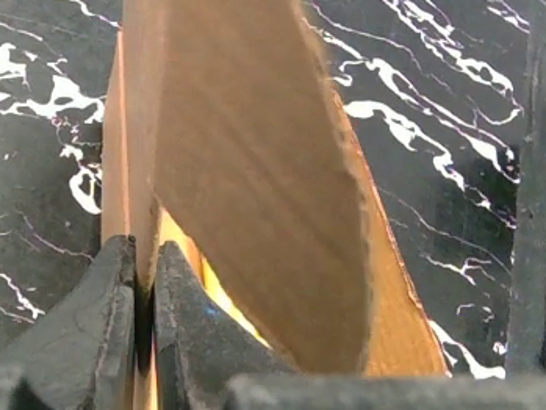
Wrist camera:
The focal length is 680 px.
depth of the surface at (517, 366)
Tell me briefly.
Looks like 35.0 cm.

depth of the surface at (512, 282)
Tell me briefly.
Looks like 38.3 cm.

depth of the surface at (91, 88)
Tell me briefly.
Looks like 30.8 cm.

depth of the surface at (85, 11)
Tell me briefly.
Looks like 33.5 cm.

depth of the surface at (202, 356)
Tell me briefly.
Looks like 8.2 cm.

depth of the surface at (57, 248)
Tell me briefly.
Looks like 25.7 cm.

